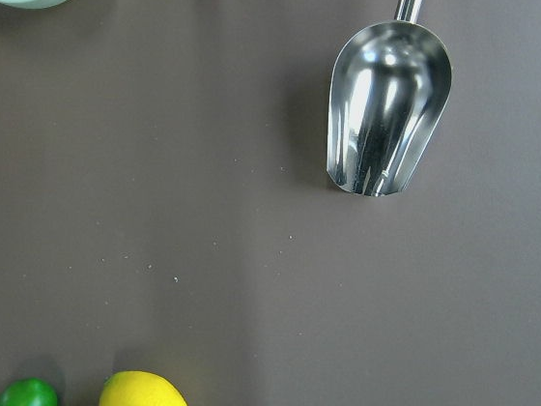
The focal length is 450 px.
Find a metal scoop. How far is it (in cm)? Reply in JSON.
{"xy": [391, 72], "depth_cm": 38.9}
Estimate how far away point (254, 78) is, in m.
0.422
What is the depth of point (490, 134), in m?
0.403
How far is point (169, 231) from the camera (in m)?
0.420
